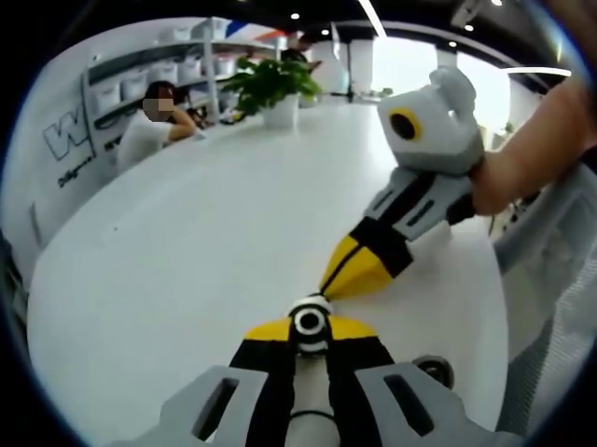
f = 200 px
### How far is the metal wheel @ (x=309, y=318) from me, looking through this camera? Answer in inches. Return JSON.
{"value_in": 5.0}

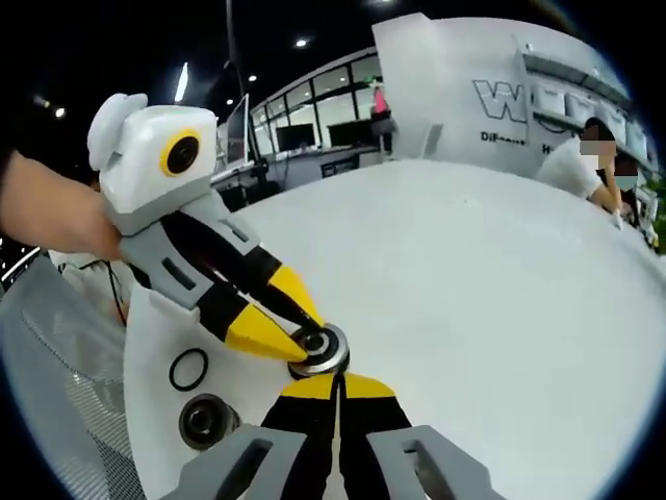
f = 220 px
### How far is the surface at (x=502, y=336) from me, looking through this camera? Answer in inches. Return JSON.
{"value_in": 5.1}

